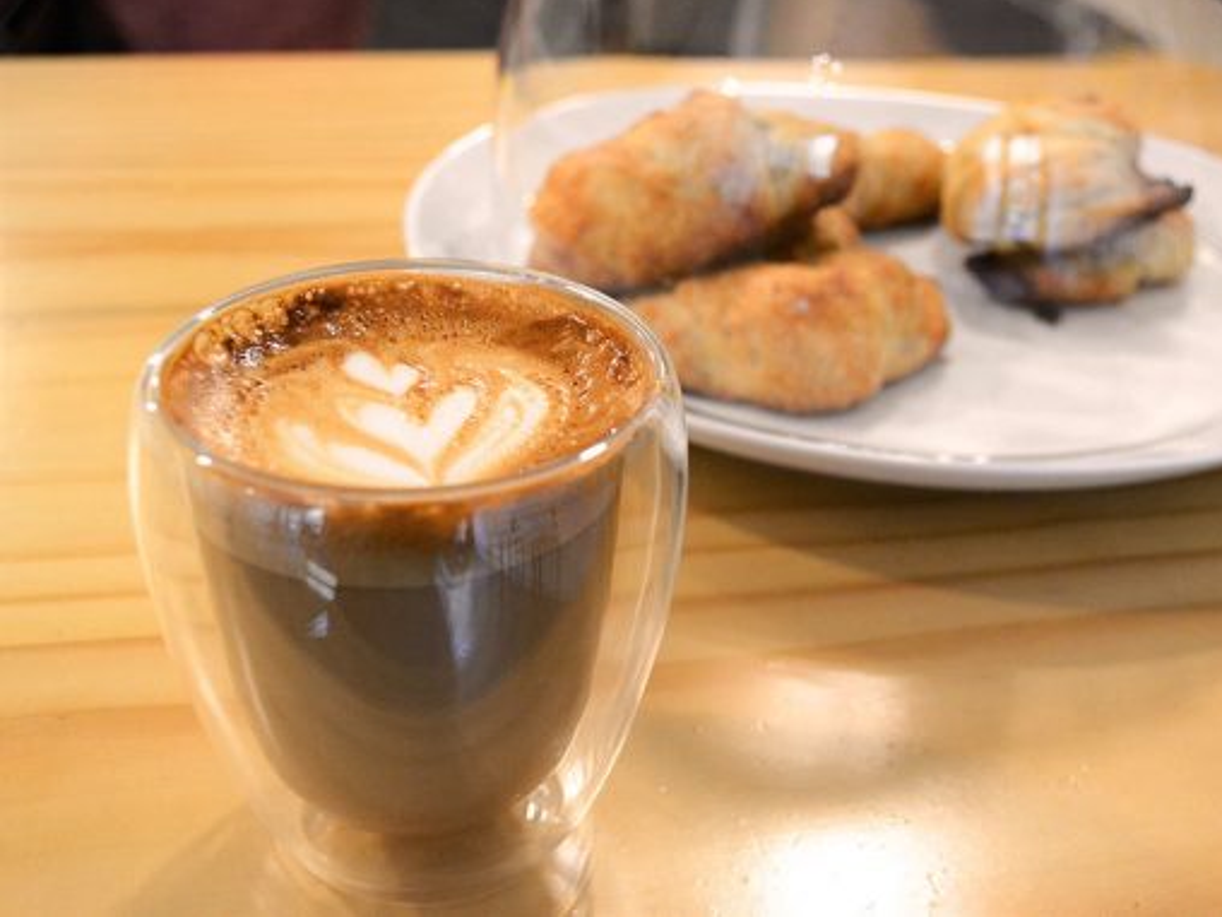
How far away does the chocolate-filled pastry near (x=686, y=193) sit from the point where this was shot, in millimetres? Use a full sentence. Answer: In this image, the depth of the chocolate-filled pastry near (x=686, y=193) is roughly 504 millimetres.
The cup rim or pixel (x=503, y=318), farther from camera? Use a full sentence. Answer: Between the cup rim and pixel (x=503, y=318), the one lying at greater depth is pixel (x=503, y=318).
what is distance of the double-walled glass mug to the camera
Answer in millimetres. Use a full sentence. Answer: In this image, the depth of the double-walled glass mug is roughly 313 millimetres.
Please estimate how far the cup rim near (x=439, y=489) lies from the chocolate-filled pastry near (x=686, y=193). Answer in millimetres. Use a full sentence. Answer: The estimated distance from the chocolate-filled pastry near (x=686, y=193) to the cup rim near (x=439, y=489) is 208 millimetres.
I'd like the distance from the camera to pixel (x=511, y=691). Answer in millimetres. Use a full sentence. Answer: The depth of pixel (x=511, y=691) is 335 millimetres.
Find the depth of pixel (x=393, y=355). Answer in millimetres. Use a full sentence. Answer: The camera sees pixel (x=393, y=355) at a depth of 349 millimetres.
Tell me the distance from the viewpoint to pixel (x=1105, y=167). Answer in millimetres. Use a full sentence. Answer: The distance from the camera to pixel (x=1105, y=167) is 544 millimetres.
